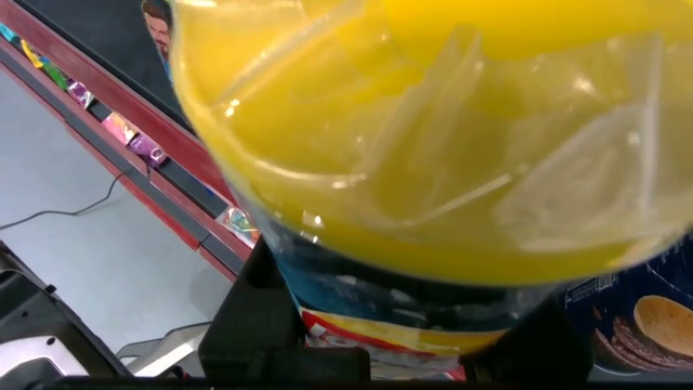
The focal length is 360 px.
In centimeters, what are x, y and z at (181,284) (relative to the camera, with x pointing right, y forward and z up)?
(-54.5, 120.1, -29.5)

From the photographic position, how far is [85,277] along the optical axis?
4.063 feet

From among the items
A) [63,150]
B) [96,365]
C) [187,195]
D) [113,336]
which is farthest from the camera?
[63,150]

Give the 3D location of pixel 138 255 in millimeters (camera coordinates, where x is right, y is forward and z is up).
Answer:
(-721, 1254, -205)

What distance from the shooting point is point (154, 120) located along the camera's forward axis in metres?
0.362

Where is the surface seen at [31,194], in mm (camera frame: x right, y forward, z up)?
(-1195, 1372, 10)

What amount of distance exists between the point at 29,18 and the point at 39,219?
1216 millimetres

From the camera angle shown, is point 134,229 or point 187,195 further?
point 134,229

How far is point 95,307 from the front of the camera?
1196 mm

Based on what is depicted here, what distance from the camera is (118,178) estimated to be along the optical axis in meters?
1.335

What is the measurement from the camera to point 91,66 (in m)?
0.401

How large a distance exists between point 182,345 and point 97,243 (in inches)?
25.73

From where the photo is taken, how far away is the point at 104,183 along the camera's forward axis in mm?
1367

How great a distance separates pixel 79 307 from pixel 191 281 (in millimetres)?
384

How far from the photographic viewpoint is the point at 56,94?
38.42 inches

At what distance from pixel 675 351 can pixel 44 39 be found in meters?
0.641

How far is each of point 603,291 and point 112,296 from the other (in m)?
1.401

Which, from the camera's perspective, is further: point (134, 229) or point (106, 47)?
point (134, 229)

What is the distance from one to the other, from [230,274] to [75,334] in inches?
29.17

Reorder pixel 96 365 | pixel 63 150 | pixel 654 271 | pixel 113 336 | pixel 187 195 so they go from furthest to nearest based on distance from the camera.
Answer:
pixel 63 150 > pixel 113 336 > pixel 187 195 > pixel 96 365 > pixel 654 271

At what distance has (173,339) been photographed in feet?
2.999

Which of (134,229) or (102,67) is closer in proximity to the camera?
(102,67)

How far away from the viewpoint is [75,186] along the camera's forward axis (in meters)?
1.371
